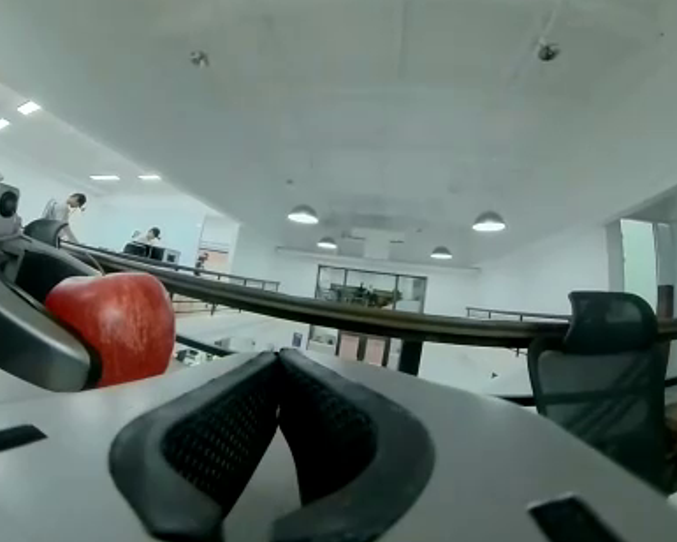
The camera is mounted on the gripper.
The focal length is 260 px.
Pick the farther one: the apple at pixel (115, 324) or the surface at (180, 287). The surface at (180, 287).
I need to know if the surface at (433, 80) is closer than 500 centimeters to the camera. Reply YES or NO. YES.
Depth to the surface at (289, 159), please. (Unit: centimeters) 434.0 centimeters or so.
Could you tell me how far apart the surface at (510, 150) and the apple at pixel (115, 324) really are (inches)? It's about 193.4 inches.
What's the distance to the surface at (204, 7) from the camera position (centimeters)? It's 157.7 centimeters away.
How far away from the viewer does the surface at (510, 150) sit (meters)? The depth is 3.668 meters.
